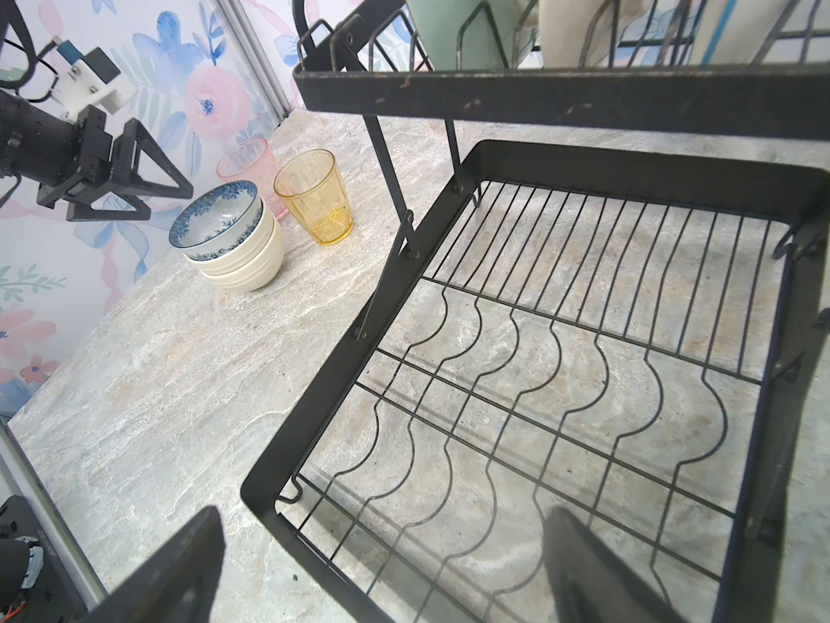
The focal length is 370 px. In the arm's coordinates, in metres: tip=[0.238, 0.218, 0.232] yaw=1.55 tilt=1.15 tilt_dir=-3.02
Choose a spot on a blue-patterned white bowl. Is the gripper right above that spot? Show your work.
Blue-patterned white bowl: at (212, 226)
Going straight down, the gripper lands at: (473, 584)
Error right in the image ≈ -0.242 m
Error up in the image ≈ 0.332 m
Image right, in the arm's axes = (cos(yaw), sin(yaw)) = (cos(1.55), sin(1.55)) = (0.021, 1.000)
Image up, in the arm's axes = (-sin(yaw), cos(yaw)) = (-1.000, 0.021)
Move = error right * image right + error up * image up = -0.242 * (0.021, 1.000) + 0.332 * (-1.000, 0.021) = (-0.337, -0.235) m
Goal = tip + move = (0.238, 0.218) + (-0.337, -0.235) = (-0.099, -0.017) m
Distance to move = sqrt((-0.337)^2 + (-0.235)^2) = 0.411 m
Lined up (within 0.02 m)? 0.411 >= 0.02, so no
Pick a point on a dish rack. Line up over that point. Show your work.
Dish rack: at (523, 468)
Going straight down, the gripper lands at: (473, 584)
Error right in the image ≈ 0.049 m
Error up in the image ≈ 0.068 m
Image right, in the arm's axes = (cos(yaw), sin(yaw)) = (cos(1.55), sin(1.55)) = (0.021, 1.000)
Image up, in the arm's axes = (-sin(yaw), cos(yaw)) = (-1.000, 0.021)
Move = error right * image right + error up * image up = 0.049 * (0.021, 1.000) + 0.068 * (-1.000, 0.021) = (-0.067, 0.050) m
Goal = tip + move = (0.238, 0.218) + (-0.067, 0.050) = (0.171, 0.268) m
Distance to move = sqrt((-0.067)^2 + 0.050^2) = 0.084 m
Lined up before the move (within 0.02 m)? 0.084 >= 0.02, so no
